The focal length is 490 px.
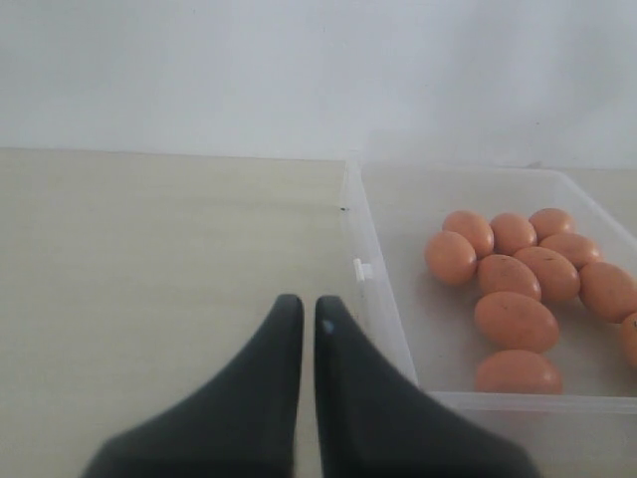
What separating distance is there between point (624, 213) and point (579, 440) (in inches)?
15.13

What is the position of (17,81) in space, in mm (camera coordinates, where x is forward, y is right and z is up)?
(604, -365, 165)

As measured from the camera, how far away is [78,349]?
1.197ft

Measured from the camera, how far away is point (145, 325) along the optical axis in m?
0.388

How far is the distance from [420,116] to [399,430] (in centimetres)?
62.4

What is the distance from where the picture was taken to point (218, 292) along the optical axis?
1.390ft

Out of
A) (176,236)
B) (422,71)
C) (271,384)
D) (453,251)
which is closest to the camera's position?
(271,384)

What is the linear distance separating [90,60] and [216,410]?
24.76 inches

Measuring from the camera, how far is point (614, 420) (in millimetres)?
319

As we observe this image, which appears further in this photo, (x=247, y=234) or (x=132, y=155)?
(x=132, y=155)

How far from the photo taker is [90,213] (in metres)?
0.518

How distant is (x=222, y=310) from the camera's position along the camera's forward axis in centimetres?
40.5

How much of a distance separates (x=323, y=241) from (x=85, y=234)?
235 millimetres

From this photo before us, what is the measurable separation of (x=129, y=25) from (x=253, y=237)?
0.299 m

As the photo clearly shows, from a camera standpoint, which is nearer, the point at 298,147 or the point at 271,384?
the point at 271,384

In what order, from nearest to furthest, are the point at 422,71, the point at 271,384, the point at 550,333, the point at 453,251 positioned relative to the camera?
the point at 271,384 → the point at 550,333 → the point at 453,251 → the point at 422,71

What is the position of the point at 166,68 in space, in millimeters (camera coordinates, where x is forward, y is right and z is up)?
(607, -185, 183)

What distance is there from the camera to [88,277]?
43.1 cm

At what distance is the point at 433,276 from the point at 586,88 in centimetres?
38.4

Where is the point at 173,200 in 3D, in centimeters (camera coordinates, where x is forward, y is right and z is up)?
(55.5, -16.2, 1.8)

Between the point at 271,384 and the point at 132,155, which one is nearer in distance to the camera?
the point at 271,384

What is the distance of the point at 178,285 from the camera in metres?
0.428

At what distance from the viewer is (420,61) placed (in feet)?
1.997
